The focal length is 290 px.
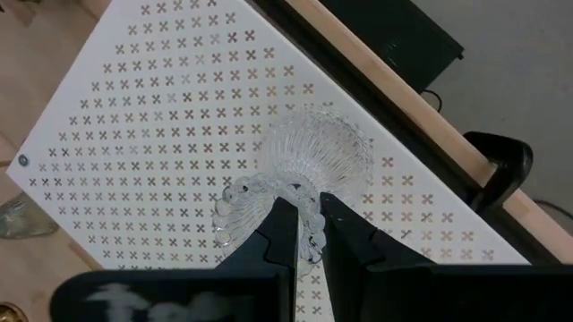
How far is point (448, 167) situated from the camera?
0.935ft

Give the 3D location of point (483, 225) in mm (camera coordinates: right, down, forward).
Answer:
(111, 37, 161)

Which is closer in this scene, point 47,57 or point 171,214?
point 171,214

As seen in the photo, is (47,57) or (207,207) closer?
(207,207)

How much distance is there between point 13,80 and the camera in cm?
35.8

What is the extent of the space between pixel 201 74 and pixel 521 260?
8.39 inches

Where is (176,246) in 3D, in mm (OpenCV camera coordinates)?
(-74, 60, 198)

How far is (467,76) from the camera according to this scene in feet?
3.022

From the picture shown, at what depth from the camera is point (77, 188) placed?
0.671 ft

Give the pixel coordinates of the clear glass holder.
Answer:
(313, 152)

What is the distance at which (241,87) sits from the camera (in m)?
0.171

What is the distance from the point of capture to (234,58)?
17.0 cm

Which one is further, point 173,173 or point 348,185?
point 173,173

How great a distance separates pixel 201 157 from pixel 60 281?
1.234ft

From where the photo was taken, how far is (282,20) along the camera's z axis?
29.1cm

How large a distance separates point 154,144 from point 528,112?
3.695ft

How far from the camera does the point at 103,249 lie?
0.209 meters

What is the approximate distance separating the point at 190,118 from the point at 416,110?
0.213 metres
